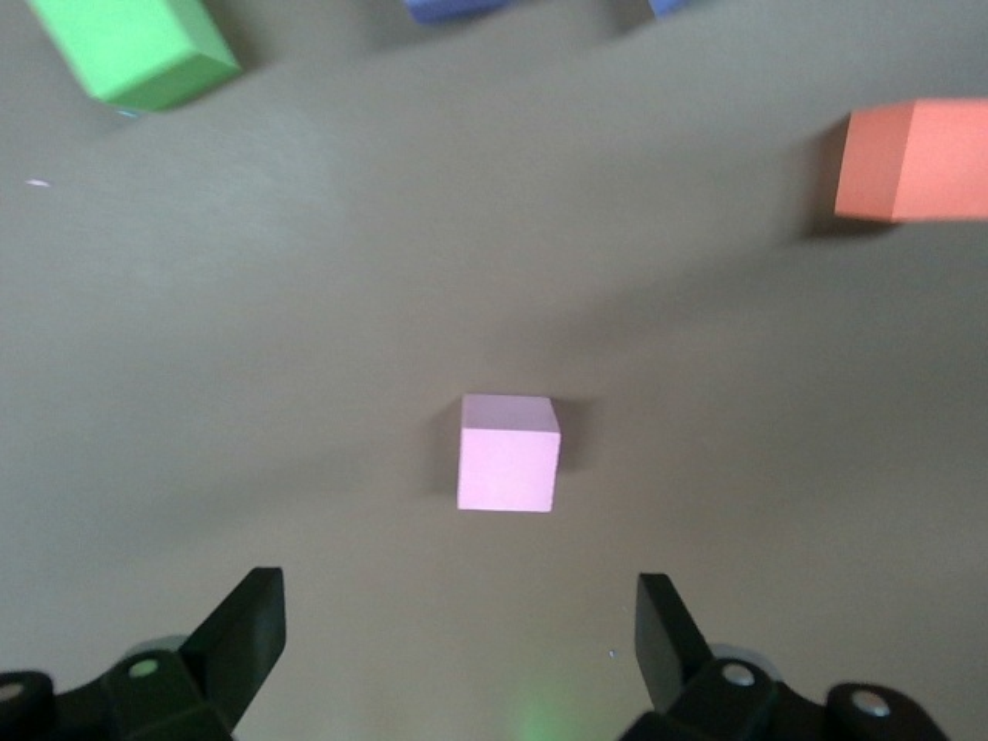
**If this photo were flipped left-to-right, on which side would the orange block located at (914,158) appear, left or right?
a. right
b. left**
b

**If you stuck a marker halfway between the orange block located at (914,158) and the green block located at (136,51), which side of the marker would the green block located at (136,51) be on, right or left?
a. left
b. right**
a

